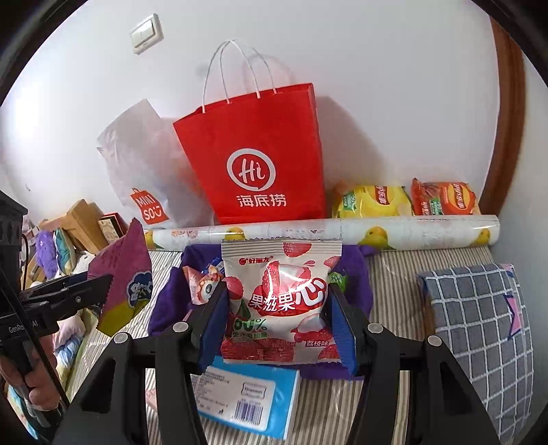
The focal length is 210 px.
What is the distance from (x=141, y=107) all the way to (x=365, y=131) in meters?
0.441

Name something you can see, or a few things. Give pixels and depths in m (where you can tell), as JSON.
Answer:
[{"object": "orange chip bag", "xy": [445, 198], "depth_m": 0.343}, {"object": "yellow chip bag", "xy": [373, 201], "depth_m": 0.380}, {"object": "checked pillow", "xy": [479, 325]}, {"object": "pink bag", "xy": [124, 273], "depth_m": 0.128}, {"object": "blue box", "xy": [246, 397], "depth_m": 0.178}, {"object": "paper roll", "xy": [343, 229], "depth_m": 0.333}]

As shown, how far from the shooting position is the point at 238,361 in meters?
0.096

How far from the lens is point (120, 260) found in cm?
12.9

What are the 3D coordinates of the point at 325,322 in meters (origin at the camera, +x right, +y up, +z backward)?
(0.025, -0.046, -0.100)

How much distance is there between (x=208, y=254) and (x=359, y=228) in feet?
0.940

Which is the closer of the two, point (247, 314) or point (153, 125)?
point (247, 314)

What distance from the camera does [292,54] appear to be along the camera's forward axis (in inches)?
10.98

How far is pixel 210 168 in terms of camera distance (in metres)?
0.347

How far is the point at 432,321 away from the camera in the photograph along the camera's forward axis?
222 millimetres

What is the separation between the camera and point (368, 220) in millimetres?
327

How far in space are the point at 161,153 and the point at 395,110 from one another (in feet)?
1.512

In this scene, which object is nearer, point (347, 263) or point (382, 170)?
point (347, 263)

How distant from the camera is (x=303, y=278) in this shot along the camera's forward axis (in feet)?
0.345

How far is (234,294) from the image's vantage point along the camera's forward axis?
0.108 metres

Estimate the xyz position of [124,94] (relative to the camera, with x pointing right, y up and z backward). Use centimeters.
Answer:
(-39.5, 35.5, -34.4)

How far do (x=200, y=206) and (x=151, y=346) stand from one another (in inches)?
15.89

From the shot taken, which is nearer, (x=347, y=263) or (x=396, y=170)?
(x=347, y=263)
